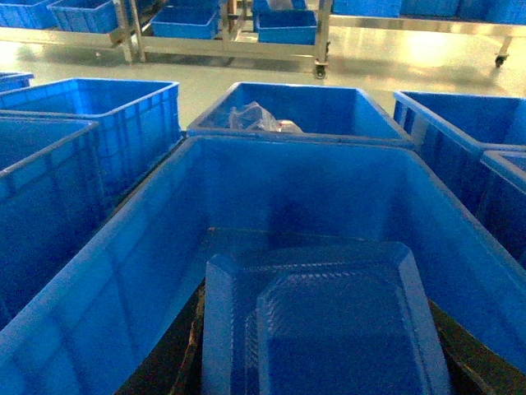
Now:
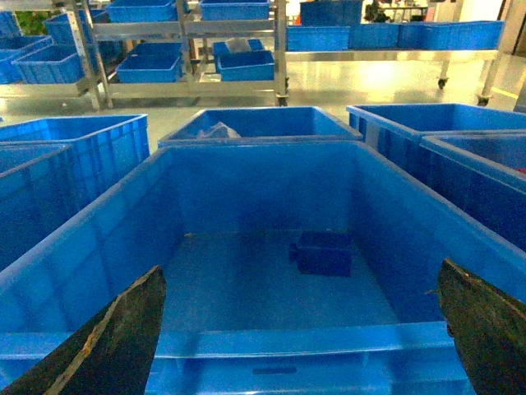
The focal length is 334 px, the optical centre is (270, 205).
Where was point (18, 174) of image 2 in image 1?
[40, 160]
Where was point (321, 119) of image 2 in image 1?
[365, 108]
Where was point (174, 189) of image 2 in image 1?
[201, 183]
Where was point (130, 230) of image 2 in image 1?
[150, 243]
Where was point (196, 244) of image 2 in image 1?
[219, 242]
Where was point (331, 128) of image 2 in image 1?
[376, 124]
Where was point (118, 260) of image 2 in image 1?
[136, 280]
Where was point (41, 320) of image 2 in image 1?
[44, 380]
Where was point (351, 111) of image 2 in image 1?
[398, 98]
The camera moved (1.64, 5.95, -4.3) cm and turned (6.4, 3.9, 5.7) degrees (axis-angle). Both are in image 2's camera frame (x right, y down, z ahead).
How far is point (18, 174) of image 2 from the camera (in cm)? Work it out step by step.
In image 1: (40, 160)
Lens distortion: small
Without the rotation = (40, 160) rotated by (-6.4, -3.9, -5.7) degrees = (4, 221)
Parallax in y = 221 - 174 = 47 px
Pixels from centre = 221 - 205 = 16 px
Depth = (focal length * move down - pixels from centre * move ahead) / parallax = (334 * 5.95 - 16 * (-4.3)) / 47 = (1987.3 - (-68.8)) / 47 = 2056.1 / 47 = 43.7 cm
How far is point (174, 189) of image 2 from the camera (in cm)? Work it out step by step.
In image 1: (201, 183)
Lens distortion: small
Without the rotation = (201, 183) rotated by (-6.4, -3.9, -5.7) degrees = (177, 228)
Parallax in y = 228 - 189 = 39 px
Pixels from centre = 228 - 205 = 23 px
Depth = (focal length * move down - pixels from centre * move ahead) / parallax = (334 * 5.95 - 23 * (-4.3)) / 39 = (1987.3 - (-98.9)) / 39 = 2086.2 / 39 = 53.5 cm
